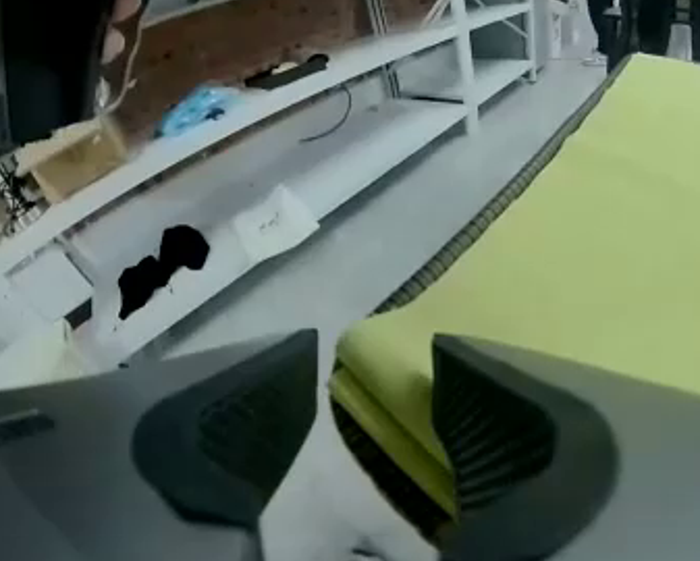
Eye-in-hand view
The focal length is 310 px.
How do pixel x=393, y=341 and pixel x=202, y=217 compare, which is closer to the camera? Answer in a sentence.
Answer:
Pixel x=393, y=341 is the nearer one.
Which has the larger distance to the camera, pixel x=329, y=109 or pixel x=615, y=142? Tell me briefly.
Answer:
Farther: pixel x=329, y=109
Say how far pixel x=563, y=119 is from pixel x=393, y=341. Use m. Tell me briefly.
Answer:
Straight line: 1.95 m.
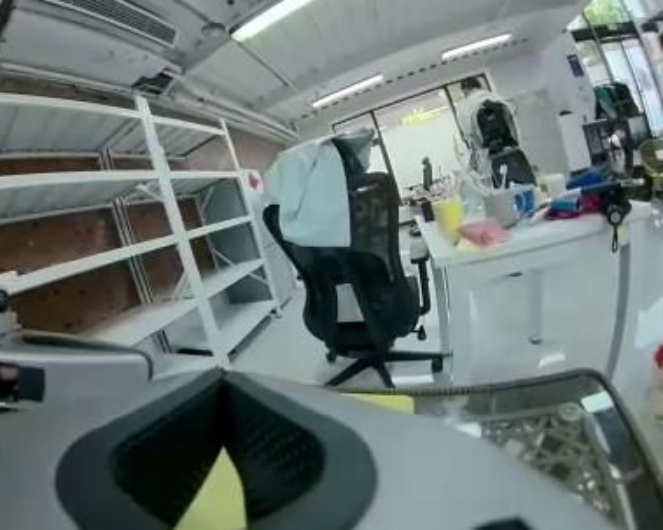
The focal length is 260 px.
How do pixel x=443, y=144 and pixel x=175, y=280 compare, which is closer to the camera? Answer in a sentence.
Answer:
Pixel x=175, y=280 is the nearer one.
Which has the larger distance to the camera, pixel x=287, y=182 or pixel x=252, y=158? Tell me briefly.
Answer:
Farther: pixel x=252, y=158
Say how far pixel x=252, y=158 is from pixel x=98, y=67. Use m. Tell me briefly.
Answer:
Straight line: 2.87 m.
